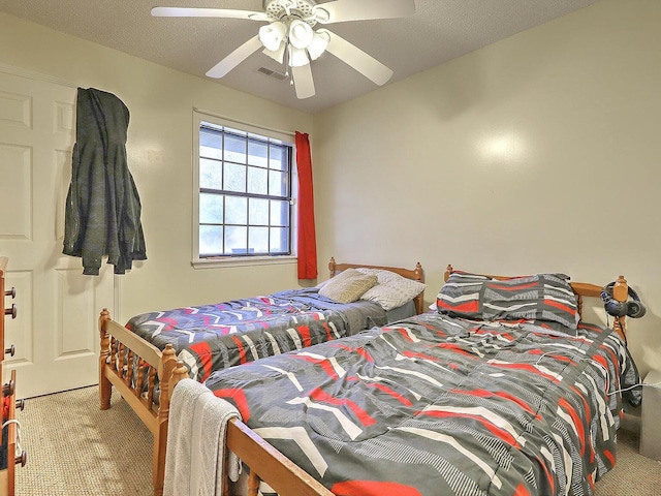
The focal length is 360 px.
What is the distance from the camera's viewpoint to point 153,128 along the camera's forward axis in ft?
9.92

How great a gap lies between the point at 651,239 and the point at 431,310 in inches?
53.9

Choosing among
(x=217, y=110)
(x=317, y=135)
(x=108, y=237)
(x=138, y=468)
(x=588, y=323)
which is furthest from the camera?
(x=317, y=135)

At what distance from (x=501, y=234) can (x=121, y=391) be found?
8.92 ft

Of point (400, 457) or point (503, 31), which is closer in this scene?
point (400, 457)

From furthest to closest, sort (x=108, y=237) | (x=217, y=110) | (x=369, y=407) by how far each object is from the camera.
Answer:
(x=217, y=110)
(x=108, y=237)
(x=369, y=407)

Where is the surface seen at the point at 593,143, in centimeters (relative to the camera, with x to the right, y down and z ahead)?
(167, -66, 225)

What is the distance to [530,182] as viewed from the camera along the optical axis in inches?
99.4

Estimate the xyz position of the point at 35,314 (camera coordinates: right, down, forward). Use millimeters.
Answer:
(-2105, 476, 2539)

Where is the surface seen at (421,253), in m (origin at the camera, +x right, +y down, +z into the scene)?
(0.81, 0.05, 3.17)

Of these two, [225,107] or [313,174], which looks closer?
[225,107]

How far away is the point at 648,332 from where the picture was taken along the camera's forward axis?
6.89ft

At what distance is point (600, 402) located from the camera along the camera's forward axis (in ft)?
4.80

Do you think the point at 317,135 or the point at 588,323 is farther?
the point at 317,135

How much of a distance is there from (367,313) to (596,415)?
1.50 m

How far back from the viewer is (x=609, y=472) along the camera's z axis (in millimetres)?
1725

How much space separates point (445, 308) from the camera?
7.98 feet

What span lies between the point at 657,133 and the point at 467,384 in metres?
1.92

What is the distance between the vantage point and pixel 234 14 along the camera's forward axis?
5.83 ft

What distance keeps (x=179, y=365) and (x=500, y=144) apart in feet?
8.47

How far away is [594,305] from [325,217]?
2570 millimetres

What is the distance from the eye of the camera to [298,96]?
2.40 metres

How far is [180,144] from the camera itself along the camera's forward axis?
3178mm
